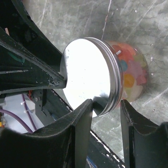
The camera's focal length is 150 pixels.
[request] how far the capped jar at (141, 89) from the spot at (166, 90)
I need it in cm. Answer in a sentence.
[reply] From the capped jar at (141, 89) to the spot at (166, 90) it is 2.9 centimeters.
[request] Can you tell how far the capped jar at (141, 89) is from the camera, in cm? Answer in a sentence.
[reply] The distance from the camera to the capped jar at (141, 89) comes out to 17.2 centimeters.
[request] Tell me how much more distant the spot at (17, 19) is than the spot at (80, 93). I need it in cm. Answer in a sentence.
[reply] How much farther the spot at (17, 19) is than the spot at (80, 93) from the camera: 2.6 centimeters.
